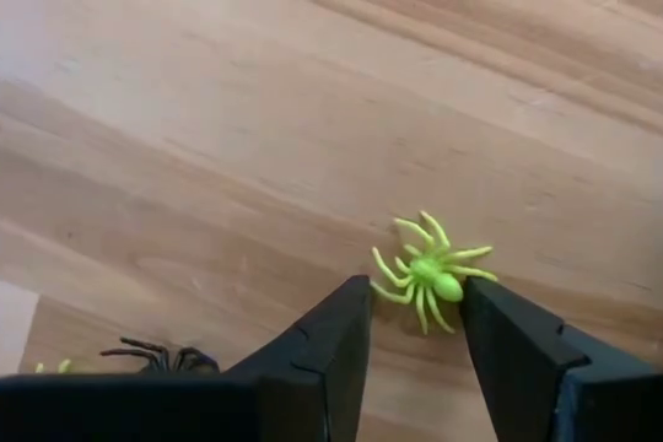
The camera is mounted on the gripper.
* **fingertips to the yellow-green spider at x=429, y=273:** 0.7 cm.
